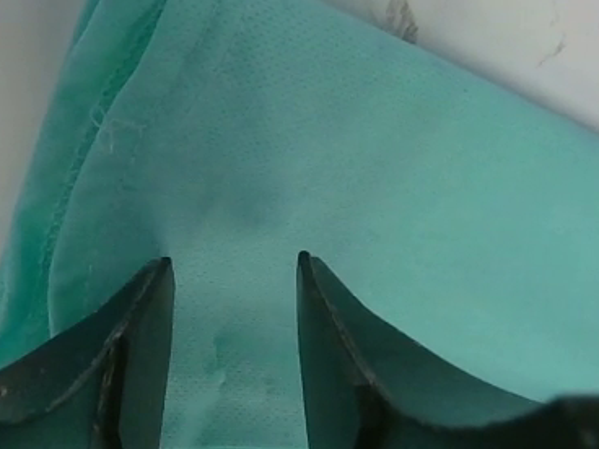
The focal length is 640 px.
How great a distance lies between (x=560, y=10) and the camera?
6.63 inches

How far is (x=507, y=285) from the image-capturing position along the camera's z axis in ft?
0.69

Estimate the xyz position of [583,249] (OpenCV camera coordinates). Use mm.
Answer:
(91, 8, 216)

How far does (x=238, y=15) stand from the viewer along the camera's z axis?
131 millimetres

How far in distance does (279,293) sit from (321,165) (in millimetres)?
39

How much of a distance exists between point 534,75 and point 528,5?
0.02 meters

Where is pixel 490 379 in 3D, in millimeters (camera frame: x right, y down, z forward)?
(66, 54, 232)

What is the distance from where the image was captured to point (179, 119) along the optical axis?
139mm

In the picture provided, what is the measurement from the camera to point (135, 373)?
3.90 inches

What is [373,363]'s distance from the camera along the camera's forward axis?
0.09 m

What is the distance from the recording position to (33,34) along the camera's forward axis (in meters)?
0.12

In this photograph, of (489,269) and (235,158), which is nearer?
(235,158)

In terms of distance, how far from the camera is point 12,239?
0.449ft

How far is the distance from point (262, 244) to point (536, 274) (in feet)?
0.32

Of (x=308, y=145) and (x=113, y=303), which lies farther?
(x=308, y=145)

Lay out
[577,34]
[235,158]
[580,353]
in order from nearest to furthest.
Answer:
[235,158], [577,34], [580,353]

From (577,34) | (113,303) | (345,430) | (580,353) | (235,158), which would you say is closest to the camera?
(345,430)

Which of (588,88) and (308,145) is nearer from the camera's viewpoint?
(308,145)

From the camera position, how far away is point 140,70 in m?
0.13

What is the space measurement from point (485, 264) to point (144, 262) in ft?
0.35

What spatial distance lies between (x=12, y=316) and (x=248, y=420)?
0.253 feet

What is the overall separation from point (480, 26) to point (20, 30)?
0.11 m

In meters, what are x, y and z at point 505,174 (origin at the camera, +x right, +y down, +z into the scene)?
(0.058, -0.014, 0.186)
